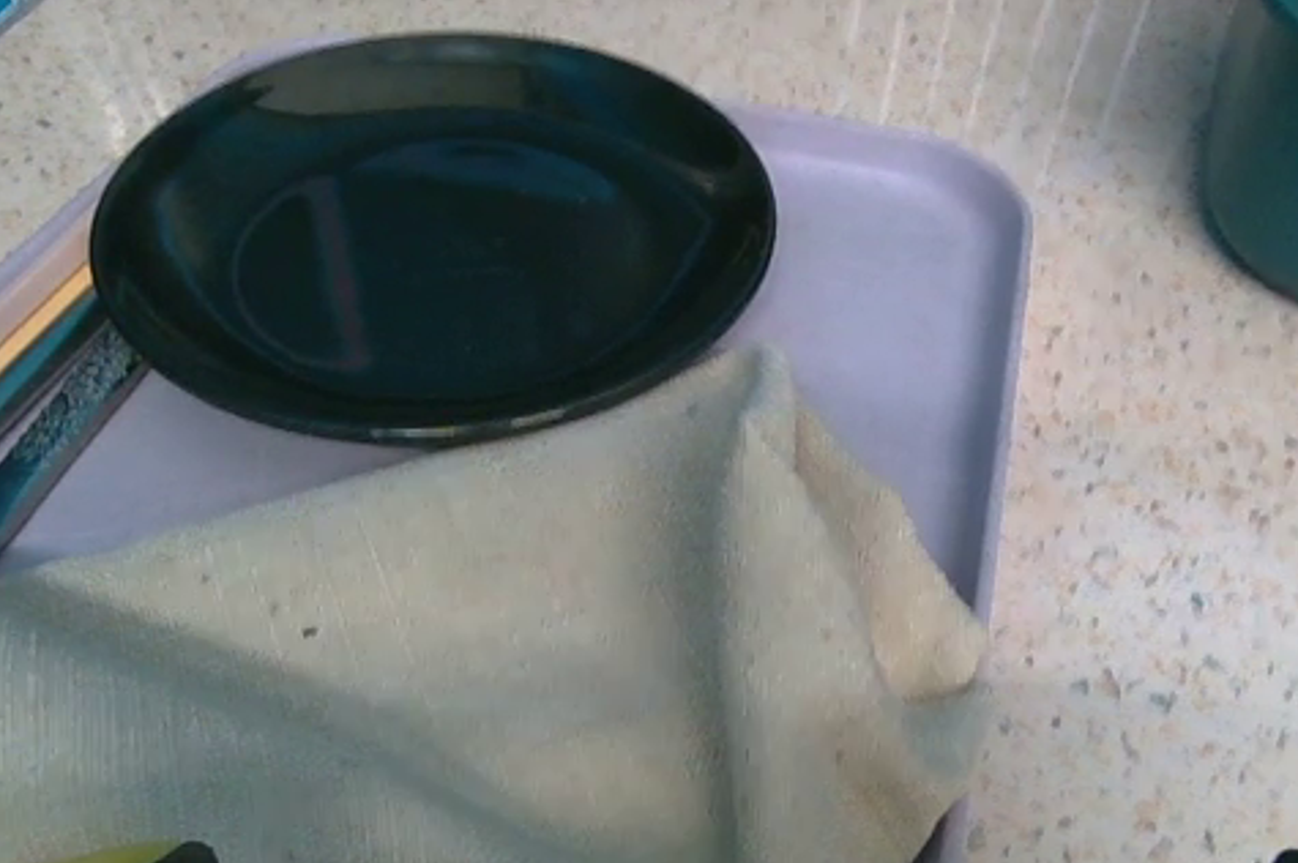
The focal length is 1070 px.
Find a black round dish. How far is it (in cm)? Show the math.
Position in the image: (430, 233)
Endpoints: (88, 240), (771, 240)
Apparent span = 771 - 88 = 683 px
Physical span ≈ 14.7 cm
Distance from the camera = focal length × physical span / apparent span = 1070 × 14.7 / 683 = 23.0 cm
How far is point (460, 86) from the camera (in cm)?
27.7
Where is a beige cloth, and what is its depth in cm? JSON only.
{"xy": [454, 766], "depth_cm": 15.4}
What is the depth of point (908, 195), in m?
0.282
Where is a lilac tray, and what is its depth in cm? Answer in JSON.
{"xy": [908, 329], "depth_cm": 24.7}
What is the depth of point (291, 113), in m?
0.265
